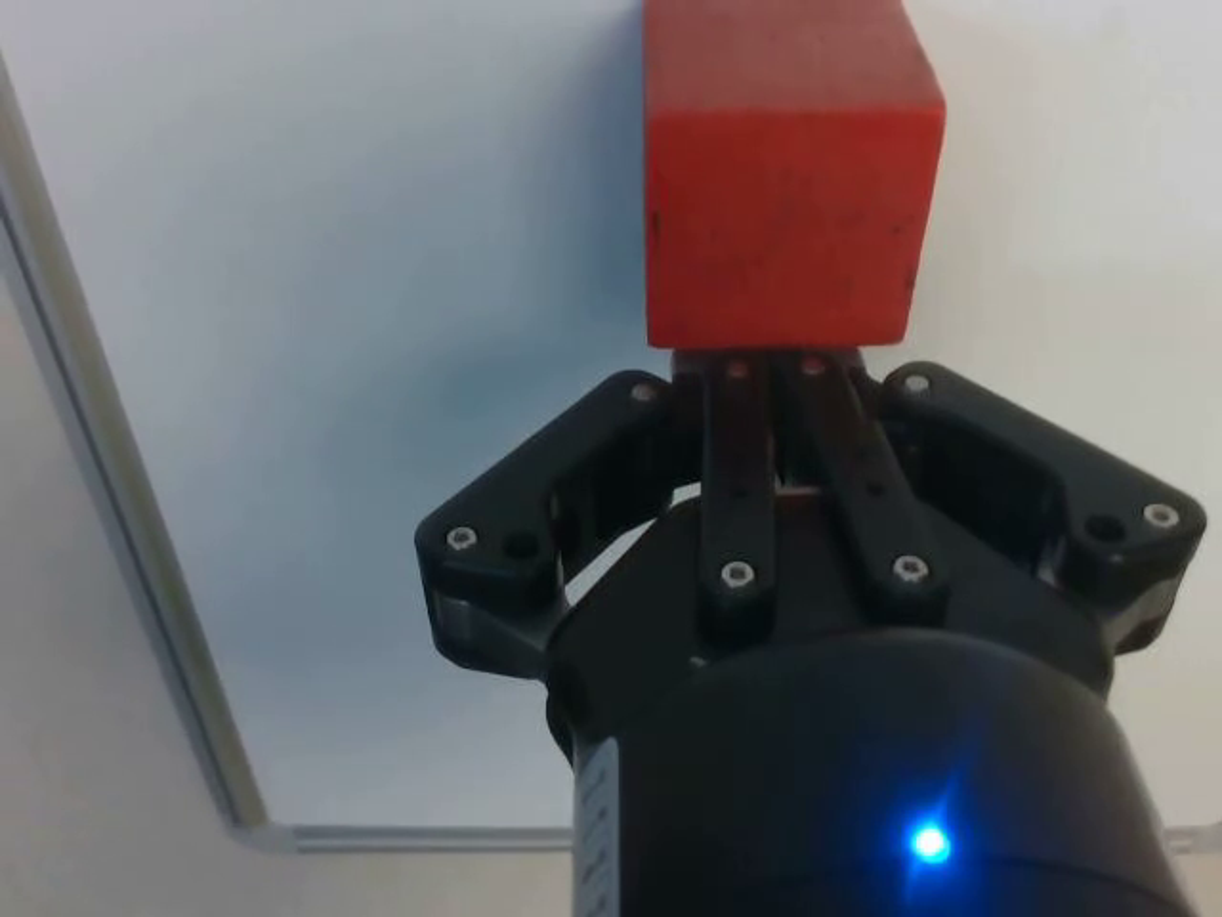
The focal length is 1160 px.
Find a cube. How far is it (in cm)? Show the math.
Location: (787, 169)
Endpoints: (644, 175), (934, 175)
Span in pixels = 934 - 644 = 290 px
Real span: about 4.4 cm
Depth = focal length * real span / span in pixels = 1160 * 4.4 / 290 = 17.6 cm
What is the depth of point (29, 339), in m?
0.297
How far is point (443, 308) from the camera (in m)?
0.281
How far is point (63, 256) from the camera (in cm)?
27.2
